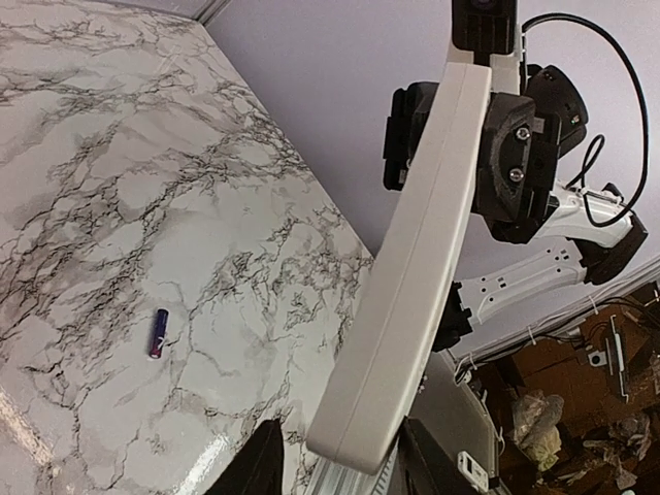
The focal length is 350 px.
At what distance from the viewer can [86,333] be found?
21.2 cm

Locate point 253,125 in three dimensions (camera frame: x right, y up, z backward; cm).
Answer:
(-14.5, 22.6, -56.9)

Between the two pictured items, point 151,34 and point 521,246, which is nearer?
point 151,34

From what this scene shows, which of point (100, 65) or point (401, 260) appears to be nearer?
point (401, 260)

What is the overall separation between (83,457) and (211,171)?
0.357m

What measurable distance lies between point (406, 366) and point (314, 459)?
0.313 metres

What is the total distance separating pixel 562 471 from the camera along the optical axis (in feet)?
7.953

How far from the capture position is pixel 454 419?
0.633 metres

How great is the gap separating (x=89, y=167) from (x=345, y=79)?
50.7 centimetres

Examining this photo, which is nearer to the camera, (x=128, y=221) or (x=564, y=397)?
(x=128, y=221)

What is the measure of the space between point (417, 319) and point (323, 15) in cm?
70.8

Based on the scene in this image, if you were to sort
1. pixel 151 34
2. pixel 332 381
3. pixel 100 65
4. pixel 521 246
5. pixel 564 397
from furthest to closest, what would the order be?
pixel 564 397
pixel 521 246
pixel 151 34
pixel 100 65
pixel 332 381

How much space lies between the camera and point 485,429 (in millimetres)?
748

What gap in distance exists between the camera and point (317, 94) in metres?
0.652

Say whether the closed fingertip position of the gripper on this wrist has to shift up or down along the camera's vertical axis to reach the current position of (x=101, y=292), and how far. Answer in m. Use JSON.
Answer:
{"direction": "up", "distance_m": 0.023}

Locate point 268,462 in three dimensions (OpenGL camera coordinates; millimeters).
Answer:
(-17, -52, -76)

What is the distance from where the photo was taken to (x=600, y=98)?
485 millimetres

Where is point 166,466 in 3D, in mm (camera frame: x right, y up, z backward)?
(-129, -161, -209)

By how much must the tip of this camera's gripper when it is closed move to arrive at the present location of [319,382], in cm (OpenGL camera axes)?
(-2.2, -9.8, -30.3)

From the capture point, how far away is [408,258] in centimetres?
9.0

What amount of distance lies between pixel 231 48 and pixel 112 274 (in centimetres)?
63.0

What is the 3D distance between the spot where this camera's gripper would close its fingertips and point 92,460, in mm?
203

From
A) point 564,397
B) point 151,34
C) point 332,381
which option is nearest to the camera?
point 332,381

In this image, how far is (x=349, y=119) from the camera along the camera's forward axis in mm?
652

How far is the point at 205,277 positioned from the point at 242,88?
0.439 meters

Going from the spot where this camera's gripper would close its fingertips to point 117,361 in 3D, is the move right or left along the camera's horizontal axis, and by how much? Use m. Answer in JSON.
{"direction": "left", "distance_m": 0.170}

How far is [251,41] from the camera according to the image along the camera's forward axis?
2.120 ft
